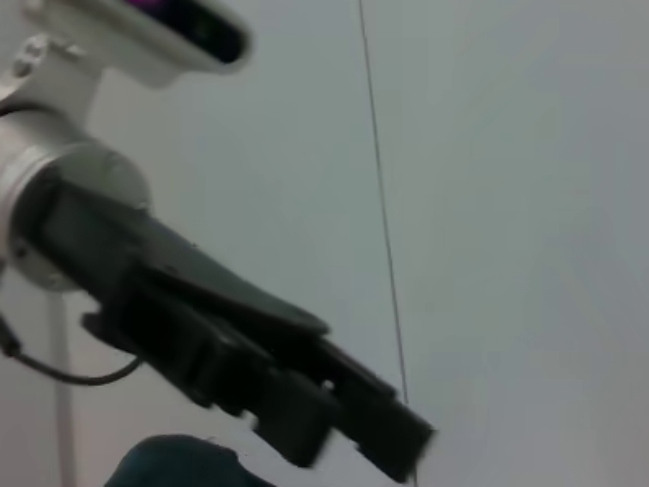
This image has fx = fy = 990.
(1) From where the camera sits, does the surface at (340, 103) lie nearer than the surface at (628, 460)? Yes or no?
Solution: no
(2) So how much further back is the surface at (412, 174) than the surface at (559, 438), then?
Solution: Close to 95mm.
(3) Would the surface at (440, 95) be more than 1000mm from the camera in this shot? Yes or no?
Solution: no
